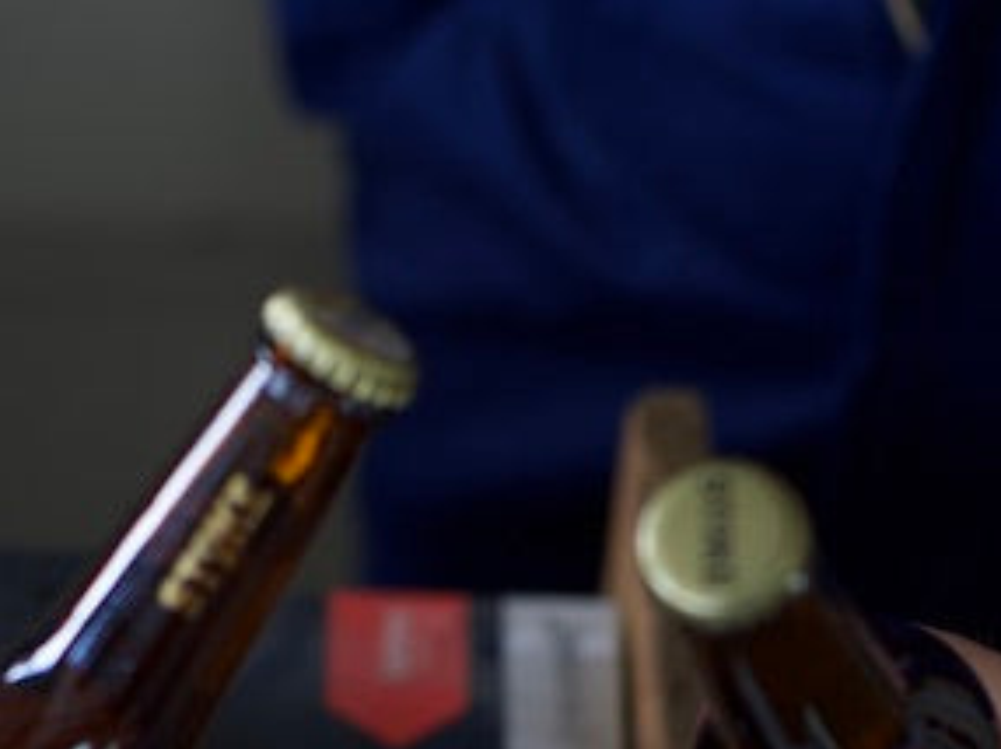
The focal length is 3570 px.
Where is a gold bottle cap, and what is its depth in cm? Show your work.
Location: (722, 544)
Endpoints: (638, 561), (810, 526)
Apparent size = √((810 − 638)² + (561 − 526)²) = 176 px
Real size ≈ 3.0 cm
Distance from the camera = focal length × real size ÷ apparent size = 3570 × 3.0 ÷ 176 = 60.9 cm
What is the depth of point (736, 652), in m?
0.630
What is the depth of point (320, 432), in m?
0.638
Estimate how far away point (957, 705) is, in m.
0.668
